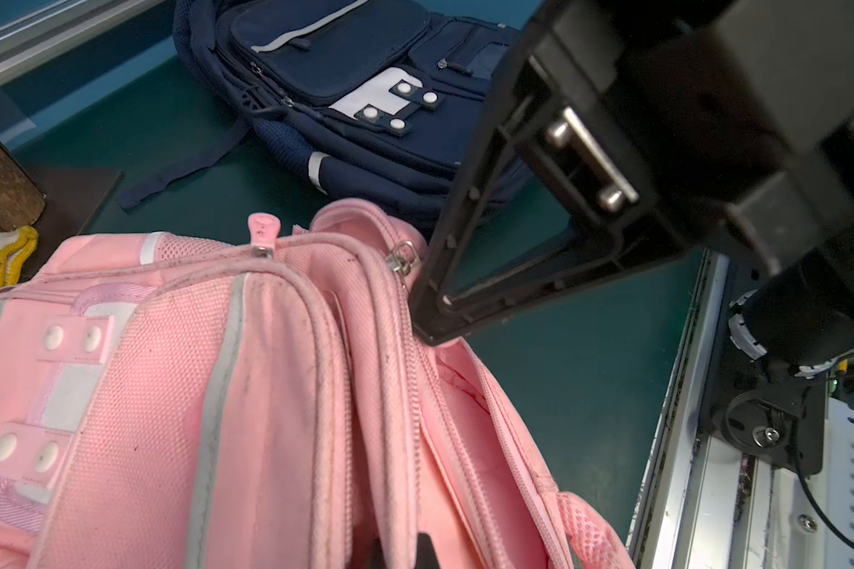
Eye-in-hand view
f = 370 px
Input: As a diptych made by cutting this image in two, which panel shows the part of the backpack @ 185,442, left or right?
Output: left
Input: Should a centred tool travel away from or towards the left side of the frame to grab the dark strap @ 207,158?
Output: towards
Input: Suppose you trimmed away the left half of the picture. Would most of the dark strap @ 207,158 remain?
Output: no
